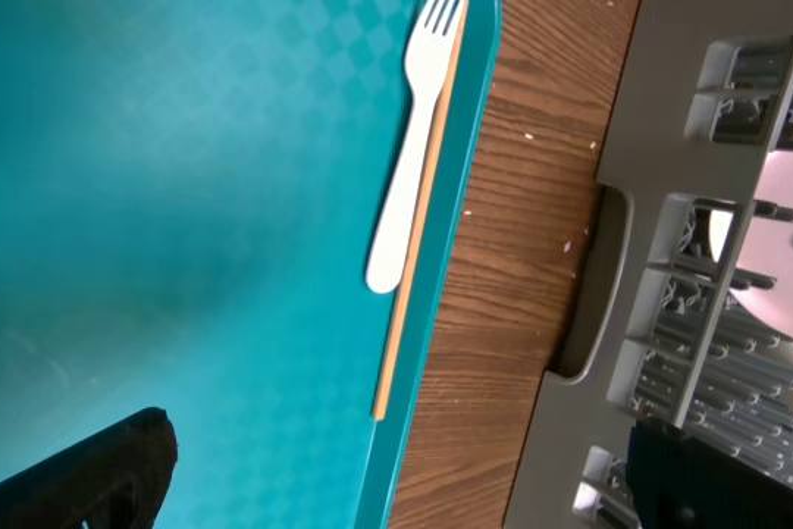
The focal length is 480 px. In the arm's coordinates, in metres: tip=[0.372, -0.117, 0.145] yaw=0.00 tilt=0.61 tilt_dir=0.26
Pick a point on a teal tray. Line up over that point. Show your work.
Teal tray: pixel (168, 132)
Where the gripper would land: (216, 256)
Gap right in the image ≈ -0.013 m
Gap up in the image ≈ 0.054 m
Image right, in the arm's axes = (cos(yaw), sin(yaw)) = (cos(0.00), sin(0.00)) = (1.000, 0.000)
Image up, in the arm's axes = (-sin(yaw), cos(yaw)) = (0.000, 1.000)
Move = gap right * image right + gap up * image up = -0.013 * (1.000, 0.000) + 0.054 * (0.000, 1.000) = (-0.013, 0.054) m
New position = tip + move = (0.372, -0.117) + (-0.013, 0.054) = (0.359, -0.063) m
Length of the move = sqrt((-0.013)^2 + 0.054^2) = 0.056 m
Lined up before the move (within 0.02 m)? 0.056 >= 0.02, so no
